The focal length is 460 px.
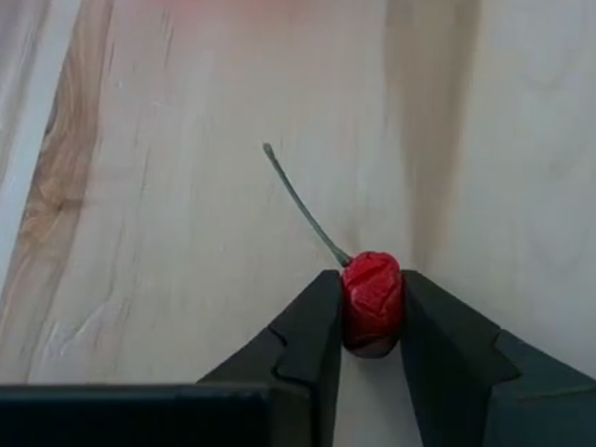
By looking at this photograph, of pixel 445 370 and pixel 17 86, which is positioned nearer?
pixel 445 370

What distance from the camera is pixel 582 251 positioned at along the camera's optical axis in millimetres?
105

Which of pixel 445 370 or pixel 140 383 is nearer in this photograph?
pixel 445 370

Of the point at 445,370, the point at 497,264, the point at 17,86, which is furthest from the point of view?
the point at 17,86

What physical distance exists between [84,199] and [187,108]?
0.116 feet

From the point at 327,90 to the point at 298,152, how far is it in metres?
0.020

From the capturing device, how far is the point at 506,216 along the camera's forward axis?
0.109 meters

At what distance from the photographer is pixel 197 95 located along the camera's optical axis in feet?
0.414

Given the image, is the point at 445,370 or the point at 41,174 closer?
the point at 445,370

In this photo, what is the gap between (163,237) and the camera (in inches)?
4.57

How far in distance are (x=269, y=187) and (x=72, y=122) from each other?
5.8cm

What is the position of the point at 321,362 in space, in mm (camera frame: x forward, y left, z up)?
(64, -3, -19)

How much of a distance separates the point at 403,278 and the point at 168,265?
0.057 meters

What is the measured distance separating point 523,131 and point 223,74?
0.083 m

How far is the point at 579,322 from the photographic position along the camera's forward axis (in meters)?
0.101

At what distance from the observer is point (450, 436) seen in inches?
2.75

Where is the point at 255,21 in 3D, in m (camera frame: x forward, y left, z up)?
(0.131, 0.012, 0.058)

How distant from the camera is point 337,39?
0.127m

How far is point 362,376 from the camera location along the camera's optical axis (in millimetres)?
102

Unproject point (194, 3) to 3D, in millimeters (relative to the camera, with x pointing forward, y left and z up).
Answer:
(135, 30, 65)

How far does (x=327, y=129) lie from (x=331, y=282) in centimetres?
4.3

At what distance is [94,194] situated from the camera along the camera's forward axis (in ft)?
0.397

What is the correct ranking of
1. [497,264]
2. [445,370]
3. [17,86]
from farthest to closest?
[17,86] > [497,264] > [445,370]
